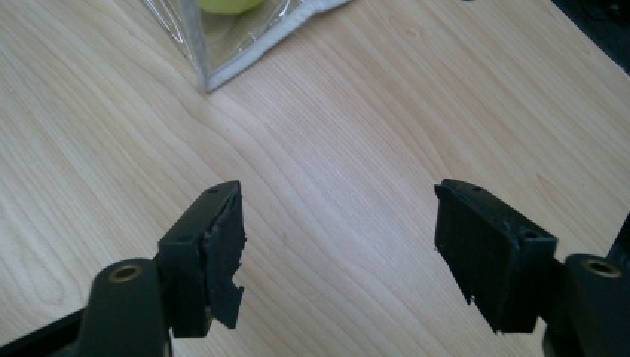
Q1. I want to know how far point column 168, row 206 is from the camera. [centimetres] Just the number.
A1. 18.4

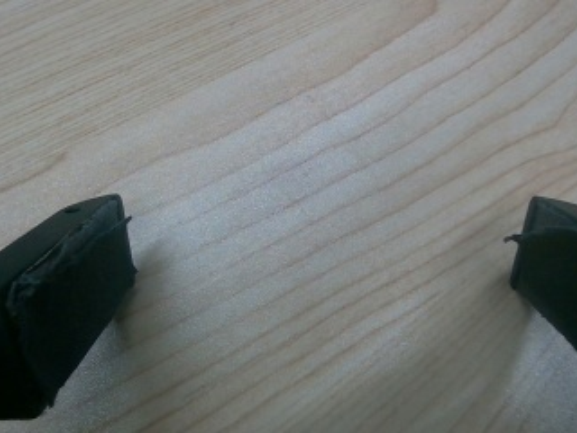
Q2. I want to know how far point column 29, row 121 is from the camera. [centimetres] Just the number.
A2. 12.3

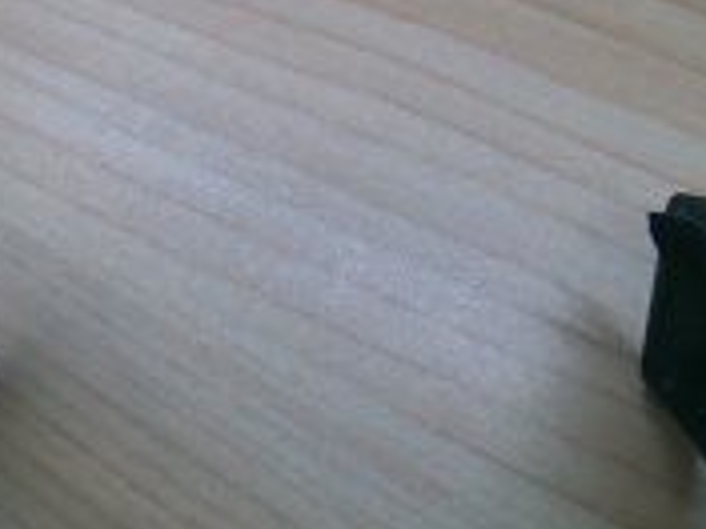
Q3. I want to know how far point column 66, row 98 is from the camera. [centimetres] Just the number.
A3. 11.6

